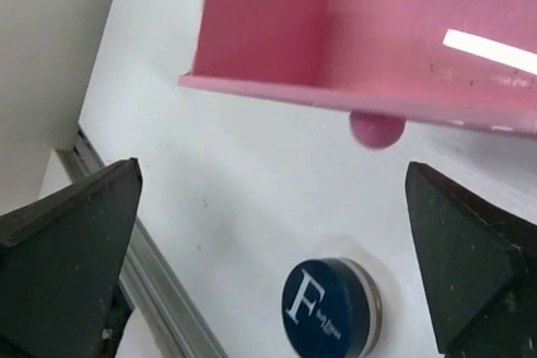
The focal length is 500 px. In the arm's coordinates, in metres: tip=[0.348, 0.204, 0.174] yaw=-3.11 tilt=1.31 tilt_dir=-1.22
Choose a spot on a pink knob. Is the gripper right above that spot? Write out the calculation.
Pink knob: pixel (372, 130)
Going straight down, the gripper lands at: (514, 207)
Gap right in the picture ≈ 0.013 m (measured in the arm's xy plane; from this camera angle, the point appears left of the landing spot)
Gap up in the picture ≈ 0.016 m
Picture right, in the arm's axes = (cos(yaw), sin(yaw)) = (cos(-3.11), sin(-3.11)) = (-1.000, -0.032)
Picture up, in the arm's axes = (-sin(yaw), cos(yaw)) = (0.032, -1.000)
Move = gap right × picture right + gap up × picture up = 0.013 × (-1.000, -0.032) + 0.016 × (0.032, -1.000) = (-0.012, -0.016) m
New position = tip + move = (0.348, 0.204) + (-0.012, -0.016) = (0.336, 0.188) m
Distance to move = √((-0.012)² + (-0.016)²) = 0.02000 m
Lined up (within 0.02 m)? 0.02000 ≥ 0.02, so no
